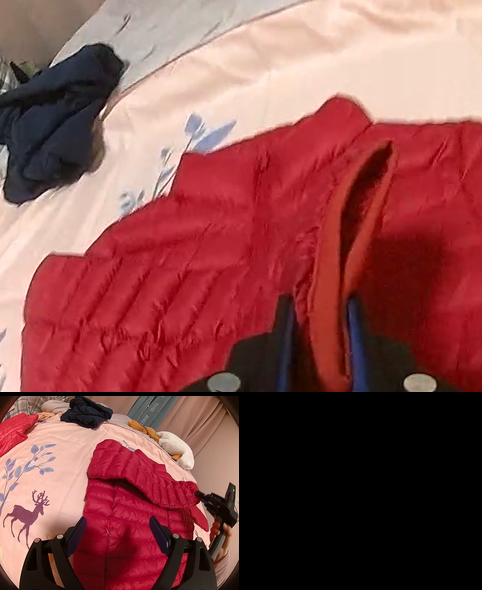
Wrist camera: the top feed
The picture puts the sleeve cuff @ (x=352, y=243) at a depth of 124 millimetres.
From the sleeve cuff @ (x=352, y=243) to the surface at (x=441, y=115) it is 256 millimetres.
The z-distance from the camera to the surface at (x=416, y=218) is 238 millimetres.
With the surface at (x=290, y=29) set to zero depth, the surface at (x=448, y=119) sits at -176 millimetres.
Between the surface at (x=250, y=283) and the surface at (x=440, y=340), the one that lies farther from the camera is the surface at (x=250, y=283).
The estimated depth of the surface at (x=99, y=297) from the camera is 334 millimetres.
